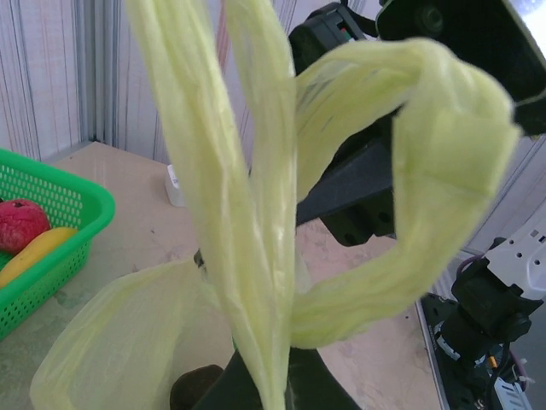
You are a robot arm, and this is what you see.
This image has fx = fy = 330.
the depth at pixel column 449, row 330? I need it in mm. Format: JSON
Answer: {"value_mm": 470}
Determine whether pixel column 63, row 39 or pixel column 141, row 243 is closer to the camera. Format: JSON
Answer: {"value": "pixel column 141, row 243"}
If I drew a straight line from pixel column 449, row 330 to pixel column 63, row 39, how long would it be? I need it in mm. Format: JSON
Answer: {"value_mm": 818}
